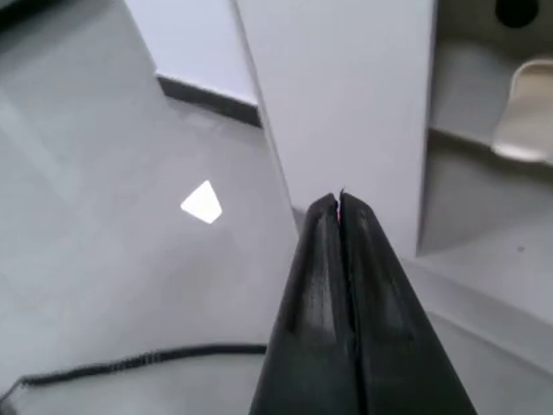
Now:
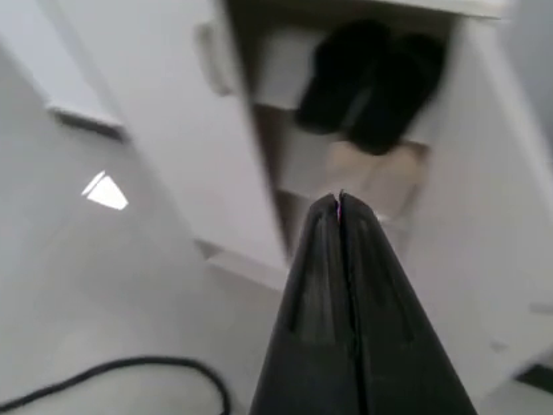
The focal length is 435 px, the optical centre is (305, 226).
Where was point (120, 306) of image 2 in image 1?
[192, 286]
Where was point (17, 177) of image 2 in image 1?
[111, 144]
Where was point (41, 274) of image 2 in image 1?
[115, 241]
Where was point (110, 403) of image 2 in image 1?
[163, 398]
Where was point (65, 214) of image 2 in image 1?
[151, 184]
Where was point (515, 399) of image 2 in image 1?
out of view
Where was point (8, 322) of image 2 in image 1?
[71, 287]
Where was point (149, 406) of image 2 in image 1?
[207, 410]
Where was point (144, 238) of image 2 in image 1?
[230, 216]
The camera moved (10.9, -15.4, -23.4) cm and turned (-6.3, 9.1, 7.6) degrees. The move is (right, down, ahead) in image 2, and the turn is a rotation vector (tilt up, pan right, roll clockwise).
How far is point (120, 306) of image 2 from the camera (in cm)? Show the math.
Match in image 1: (192, 286)
Lens distortion: small
With the camera's turn undone = (192, 286) rotated by (6.3, -9.1, -7.6) degrees = (123, 259)
Parallax in y = 259 - 306 = -47 px
Pixels from centre = 259 - 226 = 33 px
Depth = (focal length * move down - pixels from centre * move ahead) / parallax = (435 * (-15.4) - 33 * (-23.4)) / (-47) = (-6699 - (-772.2)) / (-47) = -5926.8 / (-47) = 126.1 cm
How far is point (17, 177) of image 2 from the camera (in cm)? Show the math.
Match in image 1: (111, 144)
Lens distortion: small
With the camera's turn undone = (111, 144) rotated by (6.3, -9.1, -7.6) degrees = (1, 118)
Parallax in y = 118 - 177 = -59 px
Pixels from centre = 118 - 226 = -108 px
Depth = (focal length * move down - pixels from centre * move ahead) / parallax = (435 * (-15.4) - (-108) * (-23.4)) / (-59) = (-6699 - 2527.2) / (-59) = -9226.2 / (-59) = 156.4 cm
